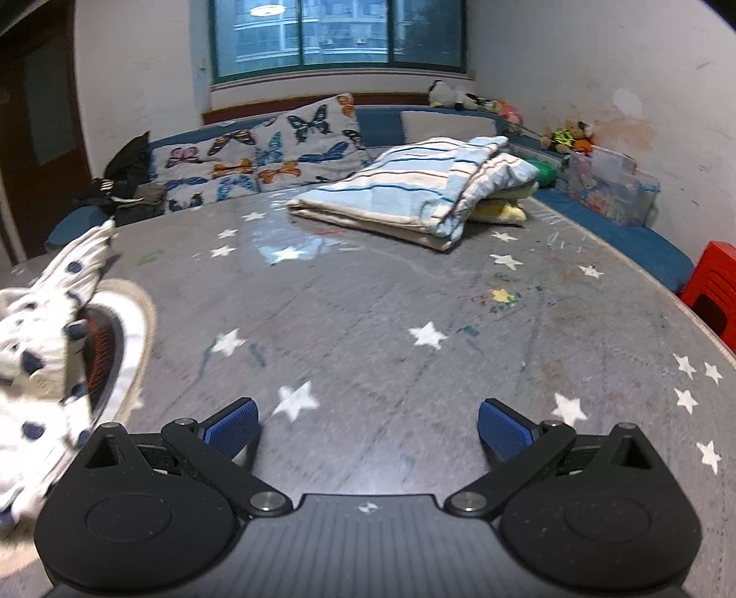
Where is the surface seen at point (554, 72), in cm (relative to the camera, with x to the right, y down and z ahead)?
(113.5, -148.2, 143.5)

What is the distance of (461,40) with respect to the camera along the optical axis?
212.6cm

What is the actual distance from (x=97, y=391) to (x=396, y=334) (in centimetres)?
20.3

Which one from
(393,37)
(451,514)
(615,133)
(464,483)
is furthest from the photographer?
(393,37)

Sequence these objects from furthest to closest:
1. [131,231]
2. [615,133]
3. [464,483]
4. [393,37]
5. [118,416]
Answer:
[393,37] > [615,133] > [131,231] > [118,416] > [464,483]

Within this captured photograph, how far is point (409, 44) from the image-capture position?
2112 mm

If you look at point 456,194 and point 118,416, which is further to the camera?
point 456,194

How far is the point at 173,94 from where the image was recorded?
1.418m

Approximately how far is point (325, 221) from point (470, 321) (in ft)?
0.662

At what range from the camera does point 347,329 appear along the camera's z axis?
0.698 feet

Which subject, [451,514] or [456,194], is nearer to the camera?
[451,514]

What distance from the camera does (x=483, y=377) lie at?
177mm

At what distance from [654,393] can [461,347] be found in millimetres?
134

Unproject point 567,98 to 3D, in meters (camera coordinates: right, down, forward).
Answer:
(1.169, -1.278, 1.432)

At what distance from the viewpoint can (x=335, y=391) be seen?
0.173 m

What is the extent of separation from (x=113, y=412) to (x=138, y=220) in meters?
1.437

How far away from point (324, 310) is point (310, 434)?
96 mm

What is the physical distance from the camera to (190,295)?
250 millimetres

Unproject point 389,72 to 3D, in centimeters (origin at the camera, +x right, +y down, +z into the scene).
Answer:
(16.6, -182.9, 207.6)

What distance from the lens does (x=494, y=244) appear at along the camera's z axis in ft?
0.997

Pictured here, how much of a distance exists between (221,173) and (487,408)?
5.745ft

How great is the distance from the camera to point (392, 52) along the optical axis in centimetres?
213.6

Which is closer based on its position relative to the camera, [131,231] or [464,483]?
[464,483]
